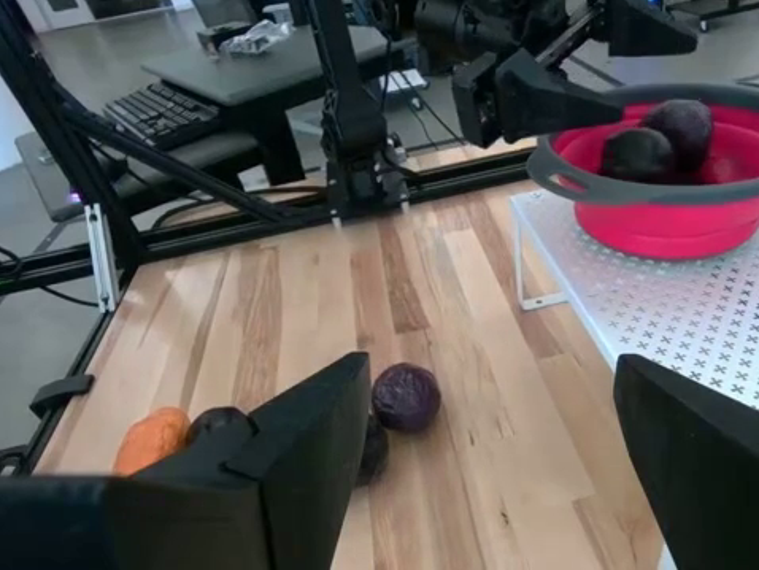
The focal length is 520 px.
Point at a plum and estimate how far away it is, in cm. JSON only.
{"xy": [678, 118], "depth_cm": 38.5}
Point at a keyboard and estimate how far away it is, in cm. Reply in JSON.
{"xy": [167, 118], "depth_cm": 102.7}
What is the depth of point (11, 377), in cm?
183.6
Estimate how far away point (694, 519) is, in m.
0.08
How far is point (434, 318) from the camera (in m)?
0.59
